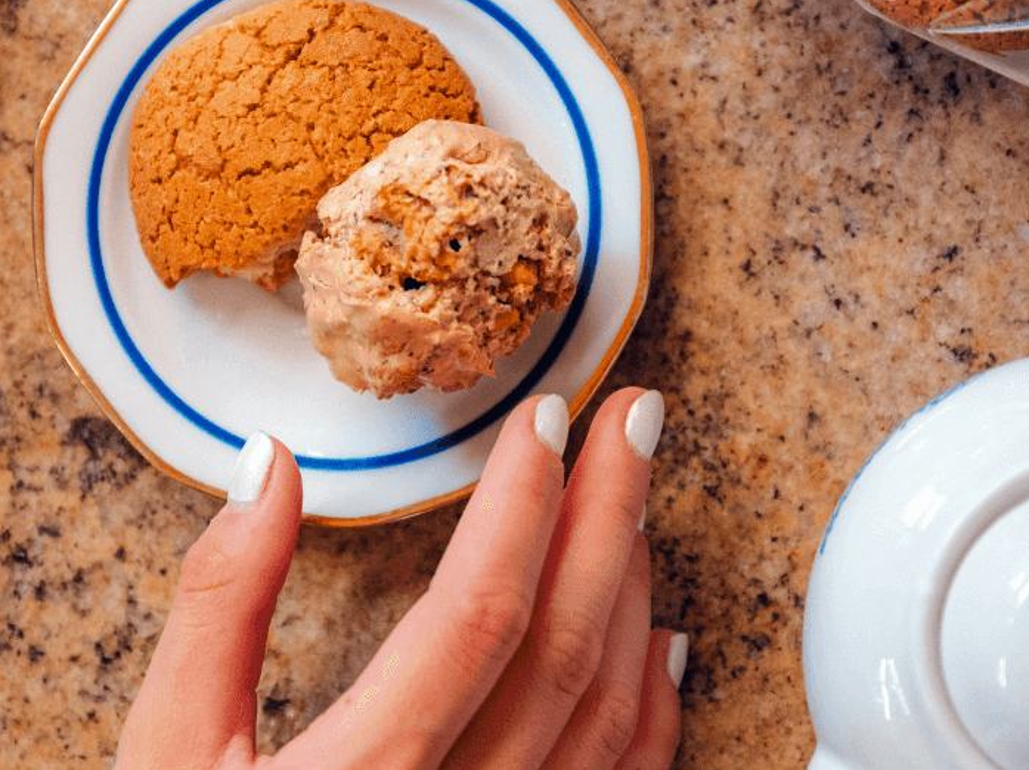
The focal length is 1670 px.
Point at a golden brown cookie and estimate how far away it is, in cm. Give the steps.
Position in the image: (275, 130)
Edge pixels: (138, 224), (421, 27)
Apparent size = sqrt((421 - 138)^2 + (224 - 27)^2) = 345 px
Real size: about 7.8 cm
Distance from the camera = focal length * real size / apparent size = 1670 * 7.8 / 345 = 37.8 cm
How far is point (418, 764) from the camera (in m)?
0.346
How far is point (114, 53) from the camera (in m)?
0.392
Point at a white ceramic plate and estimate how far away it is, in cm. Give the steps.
Position in the image: (259, 334)
Edge pixels: (111, 415), (566, 3)
Apparent size = sqrt((566 - 111)^2 + (415 - 3)^2) = 614 px
Real size: about 14.4 cm
Distance from the camera = focal length * real size / apparent size = 1670 * 14.4 / 614 = 39.2 cm
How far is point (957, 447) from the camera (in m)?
0.314
